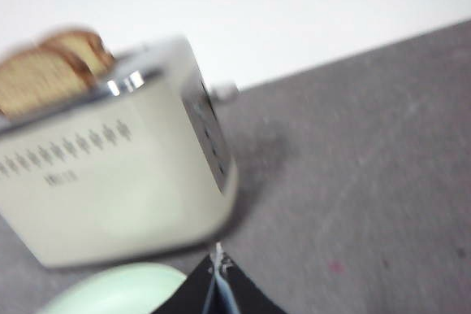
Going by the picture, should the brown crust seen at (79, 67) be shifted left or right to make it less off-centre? Right
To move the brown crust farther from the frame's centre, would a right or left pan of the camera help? Right
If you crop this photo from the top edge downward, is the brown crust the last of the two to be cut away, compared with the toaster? No
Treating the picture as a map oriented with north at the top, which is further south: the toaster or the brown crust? The toaster
